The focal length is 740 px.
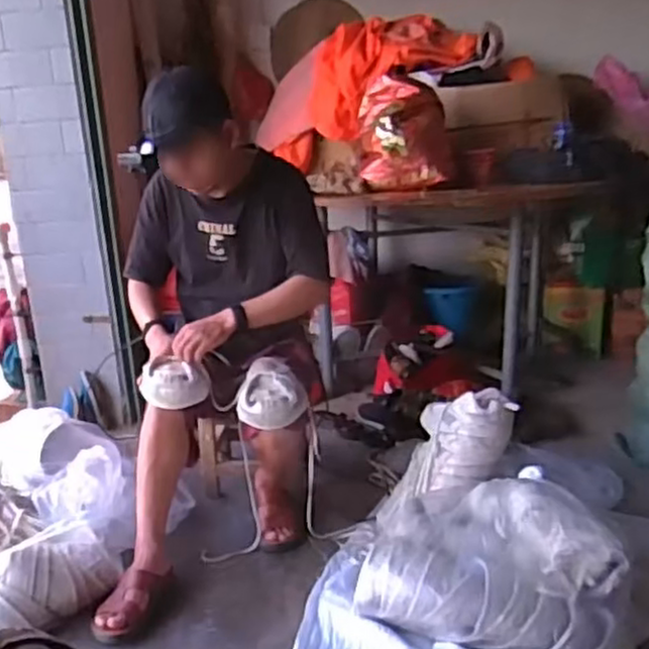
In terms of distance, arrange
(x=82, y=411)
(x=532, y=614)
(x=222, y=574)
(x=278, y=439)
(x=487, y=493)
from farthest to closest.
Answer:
(x=82, y=411) > (x=278, y=439) > (x=222, y=574) > (x=487, y=493) > (x=532, y=614)

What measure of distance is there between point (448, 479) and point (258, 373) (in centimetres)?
50.1

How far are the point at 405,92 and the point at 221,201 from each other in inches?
35.54

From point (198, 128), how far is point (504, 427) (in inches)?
36.74

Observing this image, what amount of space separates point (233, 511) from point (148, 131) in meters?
1.039

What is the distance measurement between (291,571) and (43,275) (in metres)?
1.509

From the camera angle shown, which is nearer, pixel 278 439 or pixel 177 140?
pixel 177 140

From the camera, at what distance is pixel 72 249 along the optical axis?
102.75 inches

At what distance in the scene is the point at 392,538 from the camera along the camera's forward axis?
1501 millimetres

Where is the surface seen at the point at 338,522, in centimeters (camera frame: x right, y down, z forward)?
(4.2, 58.0, 212.7)

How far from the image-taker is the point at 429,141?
241.8cm

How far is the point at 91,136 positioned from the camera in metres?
2.539

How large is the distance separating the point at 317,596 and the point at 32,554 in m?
0.622

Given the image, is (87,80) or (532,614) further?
(87,80)

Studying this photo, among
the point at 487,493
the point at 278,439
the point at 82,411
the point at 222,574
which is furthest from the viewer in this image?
the point at 82,411

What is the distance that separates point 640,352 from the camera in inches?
95.78

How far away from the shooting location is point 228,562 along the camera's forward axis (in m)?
1.761

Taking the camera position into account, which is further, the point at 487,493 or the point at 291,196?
the point at 291,196

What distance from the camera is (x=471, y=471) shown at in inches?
66.12

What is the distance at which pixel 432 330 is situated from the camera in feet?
9.681

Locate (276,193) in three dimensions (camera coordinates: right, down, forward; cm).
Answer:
(-11.6, -30.6, 177.1)

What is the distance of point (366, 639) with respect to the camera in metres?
1.438

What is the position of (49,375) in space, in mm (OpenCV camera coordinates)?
(-1055, 196, 2765)
